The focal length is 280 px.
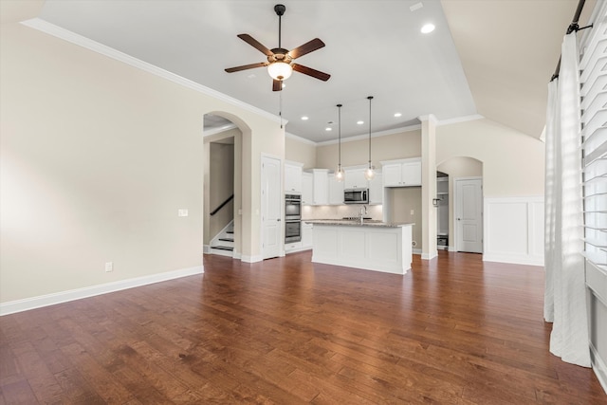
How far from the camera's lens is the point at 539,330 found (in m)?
2.89

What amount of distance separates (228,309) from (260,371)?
1.43 meters

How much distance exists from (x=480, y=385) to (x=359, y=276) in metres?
3.19

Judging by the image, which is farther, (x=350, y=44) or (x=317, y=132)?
(x=317, y=132)

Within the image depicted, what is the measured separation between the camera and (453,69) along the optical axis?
15.2 feet

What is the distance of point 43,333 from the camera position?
282 cm

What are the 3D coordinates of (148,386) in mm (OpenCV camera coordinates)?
(-1082, 1283, 1971)

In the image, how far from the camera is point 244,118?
631cm

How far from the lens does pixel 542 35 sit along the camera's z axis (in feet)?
9.21

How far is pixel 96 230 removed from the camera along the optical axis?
403 cm

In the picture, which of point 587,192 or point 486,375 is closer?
point 486,375

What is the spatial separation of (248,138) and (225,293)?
3728 millimetres

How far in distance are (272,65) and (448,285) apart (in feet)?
13.6

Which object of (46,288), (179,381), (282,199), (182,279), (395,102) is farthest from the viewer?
(282,199)

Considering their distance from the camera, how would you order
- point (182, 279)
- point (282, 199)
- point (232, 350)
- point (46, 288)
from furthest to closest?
1. point (282, 199)
2. point (182, 279)
3. point (46, 288)
4. point (232, 350)

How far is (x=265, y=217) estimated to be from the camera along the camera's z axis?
6.85m

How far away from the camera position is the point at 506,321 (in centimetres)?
312

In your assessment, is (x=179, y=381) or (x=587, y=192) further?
(x=587, y=192)

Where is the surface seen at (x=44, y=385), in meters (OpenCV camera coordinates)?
(-1.83, 1.29, 2.00)

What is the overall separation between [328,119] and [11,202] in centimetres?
608

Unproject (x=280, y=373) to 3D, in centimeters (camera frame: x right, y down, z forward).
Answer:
(-18, 129, 213)

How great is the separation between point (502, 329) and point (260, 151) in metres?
5.51

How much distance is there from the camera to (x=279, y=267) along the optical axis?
589 cm
